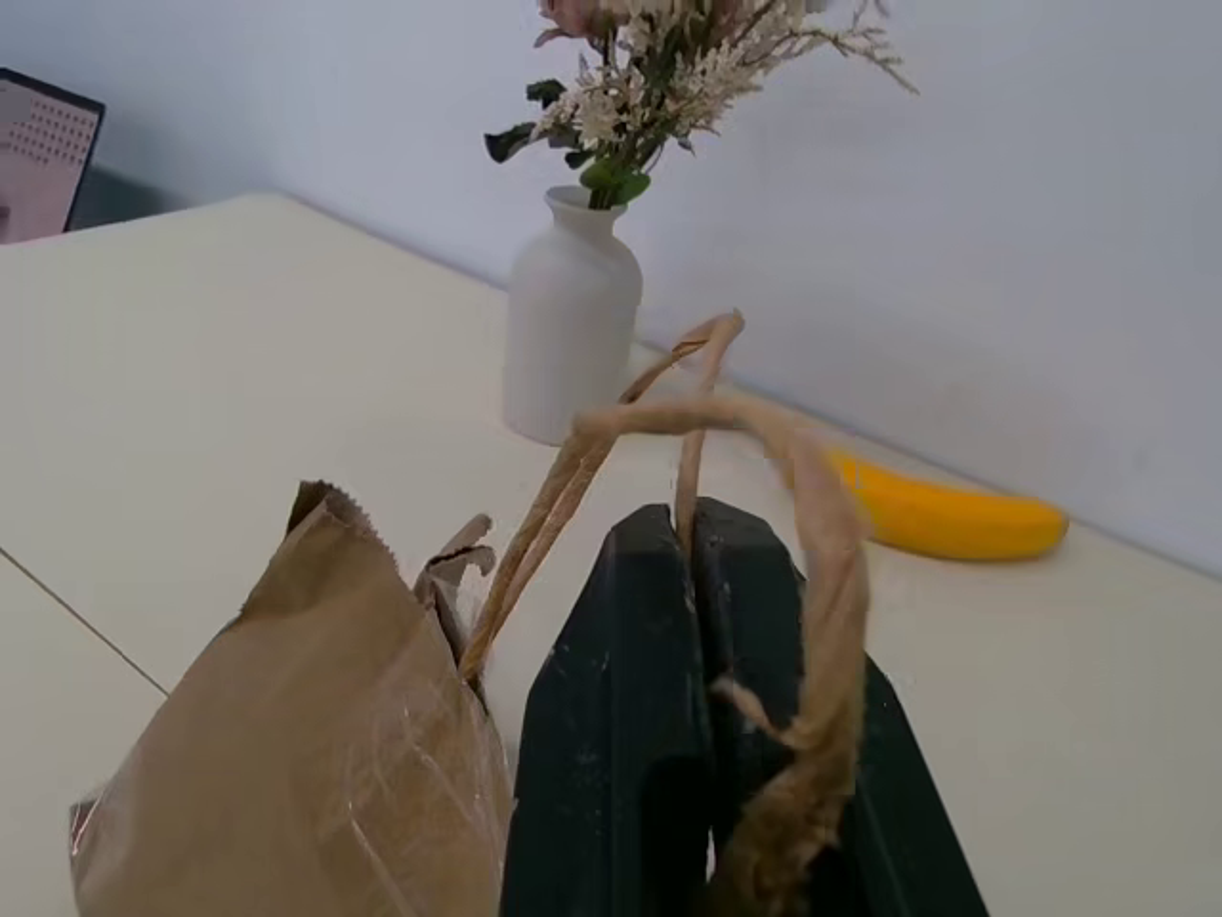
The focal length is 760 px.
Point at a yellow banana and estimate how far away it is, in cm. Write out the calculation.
Position in the image: (948, 516)
Edge pixels: (931, 557), (949, 486)
Apparent size = √((949 − 931)² + (557 − 486)²) = 73 px
Physical size ≈ 4.1 cm
Distance from the camera = focal length × physical size ÷ apparent size = 760 × 4.1 ÷ 73 = 42.7 cm
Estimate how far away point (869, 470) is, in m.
0.433
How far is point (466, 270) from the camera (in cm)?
67.9
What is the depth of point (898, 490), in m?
0.425
